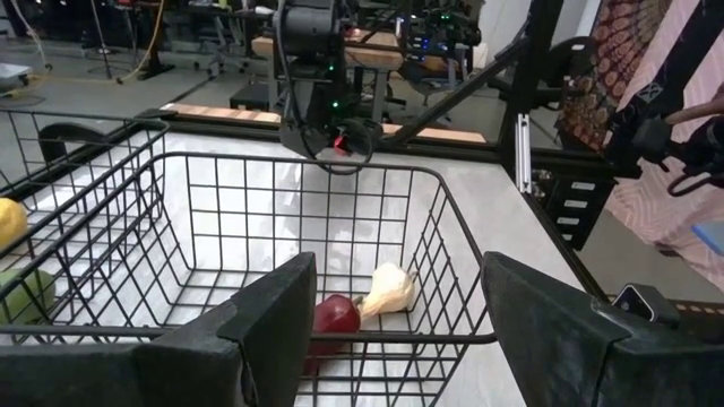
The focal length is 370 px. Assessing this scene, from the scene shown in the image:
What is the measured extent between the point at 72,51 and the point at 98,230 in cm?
467.5

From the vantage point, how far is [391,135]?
2.390 feet

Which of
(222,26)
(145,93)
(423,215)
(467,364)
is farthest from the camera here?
(222,26)

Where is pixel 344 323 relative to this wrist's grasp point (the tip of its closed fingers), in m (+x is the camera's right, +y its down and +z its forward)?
(-0.028, 0.081, 0.203)

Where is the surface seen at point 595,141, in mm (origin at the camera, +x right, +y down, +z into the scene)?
(1846, -525, 2917)

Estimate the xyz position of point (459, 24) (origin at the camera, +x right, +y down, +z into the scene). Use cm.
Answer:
(55.9, -108.6, 216.2)

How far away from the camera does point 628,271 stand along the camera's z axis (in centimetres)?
180.4

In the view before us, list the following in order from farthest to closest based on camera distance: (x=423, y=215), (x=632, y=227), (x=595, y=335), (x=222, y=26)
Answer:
(x=222, y=26) > (x=632, y=227) > (x=423, y=215) > (x=595, y=335)

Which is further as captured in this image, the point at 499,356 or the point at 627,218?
the point at 627,218

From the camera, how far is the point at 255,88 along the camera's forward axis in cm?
229.3

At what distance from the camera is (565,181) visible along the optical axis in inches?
28.43

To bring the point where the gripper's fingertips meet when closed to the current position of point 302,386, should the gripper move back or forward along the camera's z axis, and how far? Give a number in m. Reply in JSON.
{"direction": "forward", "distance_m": 0.188}

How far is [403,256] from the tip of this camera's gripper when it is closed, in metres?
0.350

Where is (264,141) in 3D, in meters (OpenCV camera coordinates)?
(-0.199, -0.129, 0.720)

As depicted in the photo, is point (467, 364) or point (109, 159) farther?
point (109, 159)

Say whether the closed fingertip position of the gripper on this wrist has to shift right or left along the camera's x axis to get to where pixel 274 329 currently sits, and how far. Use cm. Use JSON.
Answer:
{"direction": "left", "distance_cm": 2.8}

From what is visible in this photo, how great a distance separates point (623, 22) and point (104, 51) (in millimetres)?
4670

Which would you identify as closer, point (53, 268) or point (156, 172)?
point (53, 268)

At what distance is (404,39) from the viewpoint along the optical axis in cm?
215.0

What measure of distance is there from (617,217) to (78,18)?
5069mm

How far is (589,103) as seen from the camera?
9.674 feet

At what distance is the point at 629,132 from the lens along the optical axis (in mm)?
691

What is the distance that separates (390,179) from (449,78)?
230.4 centimetres

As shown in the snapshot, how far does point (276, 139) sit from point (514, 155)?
46.4 centimetres

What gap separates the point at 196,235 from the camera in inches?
16.54

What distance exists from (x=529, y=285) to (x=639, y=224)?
262.6 centimetres

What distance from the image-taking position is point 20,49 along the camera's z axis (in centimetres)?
369.7
